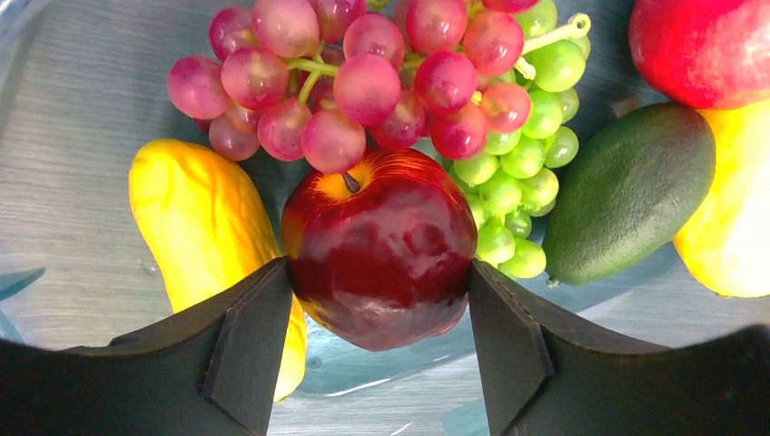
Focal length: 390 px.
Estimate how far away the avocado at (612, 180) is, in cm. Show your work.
True span ≈ 5.7 cm
Opposite edges: (587, 143), (659, 248)
Apparent span = √((659 − 587)² + (248 − 143)²) = 127 px
Distance from the camera = focal length × true span / apparent span = 390 × 5.7 / 127 = 17.5 cm
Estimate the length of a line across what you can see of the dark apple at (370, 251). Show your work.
True span ≈ 6.4 cm
Opposite edges: (293, 276), (472, 219)
Apparent span = √((472 − 293)² + (276 − 219)²) = 188 px
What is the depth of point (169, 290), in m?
0.146
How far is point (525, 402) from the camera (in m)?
0.088
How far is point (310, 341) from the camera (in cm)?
21.2
